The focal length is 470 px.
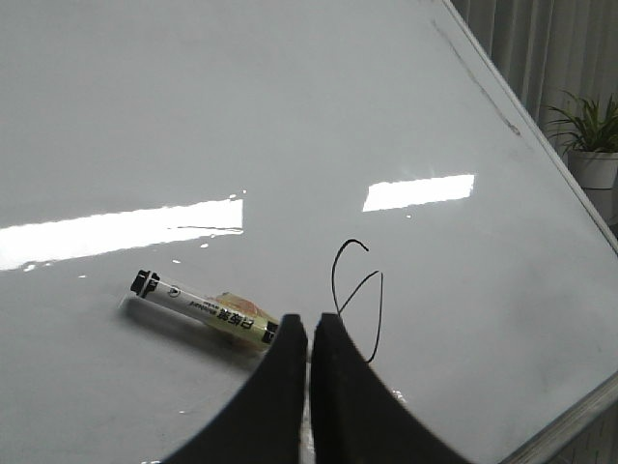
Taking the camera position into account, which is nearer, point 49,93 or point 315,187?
point 49,93

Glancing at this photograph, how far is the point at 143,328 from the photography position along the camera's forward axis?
276 mm

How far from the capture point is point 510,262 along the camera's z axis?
1.596ft

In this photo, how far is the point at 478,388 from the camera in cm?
37.5

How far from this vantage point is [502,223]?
0.52 meters

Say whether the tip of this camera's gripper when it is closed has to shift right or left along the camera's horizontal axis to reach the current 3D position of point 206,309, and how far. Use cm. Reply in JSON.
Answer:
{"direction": "left", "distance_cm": 5.9}

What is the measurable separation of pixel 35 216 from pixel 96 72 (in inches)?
5.03

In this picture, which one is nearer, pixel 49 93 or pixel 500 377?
pixel 49 93

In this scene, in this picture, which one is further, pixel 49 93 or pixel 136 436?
pixel 49 93

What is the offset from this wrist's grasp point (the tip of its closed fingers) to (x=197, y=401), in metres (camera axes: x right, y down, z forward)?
(-0.063, 0.073, 0.153)

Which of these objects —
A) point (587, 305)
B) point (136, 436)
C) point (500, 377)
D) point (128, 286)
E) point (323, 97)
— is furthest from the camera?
point (587, 305)

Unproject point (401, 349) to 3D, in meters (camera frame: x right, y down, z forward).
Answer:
(0.068, 0.102, 0.356)

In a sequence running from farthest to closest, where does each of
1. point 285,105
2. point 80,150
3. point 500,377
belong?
point 285,105 → point 500,377 → point 80,150

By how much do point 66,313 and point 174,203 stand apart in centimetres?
10.0

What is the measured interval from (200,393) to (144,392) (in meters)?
0.03

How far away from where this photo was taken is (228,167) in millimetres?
370

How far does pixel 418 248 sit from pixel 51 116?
0.30 m

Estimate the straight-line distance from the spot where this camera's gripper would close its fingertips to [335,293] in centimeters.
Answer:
24.1

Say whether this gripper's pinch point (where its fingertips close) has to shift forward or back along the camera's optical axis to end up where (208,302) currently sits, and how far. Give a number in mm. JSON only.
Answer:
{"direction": "forward", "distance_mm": 160}

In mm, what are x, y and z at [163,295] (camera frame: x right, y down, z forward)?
(-82, 47, 269)

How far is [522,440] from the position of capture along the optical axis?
1.222 ft

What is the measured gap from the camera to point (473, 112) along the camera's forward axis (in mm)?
619

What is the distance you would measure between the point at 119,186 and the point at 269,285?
12.1 centimetres

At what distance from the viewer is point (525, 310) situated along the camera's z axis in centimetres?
45.8

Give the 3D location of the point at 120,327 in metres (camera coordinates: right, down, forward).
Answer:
(-0.107, 0.064, 0.270)

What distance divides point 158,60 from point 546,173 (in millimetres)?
501

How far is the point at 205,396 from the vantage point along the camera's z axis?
273 millimetres
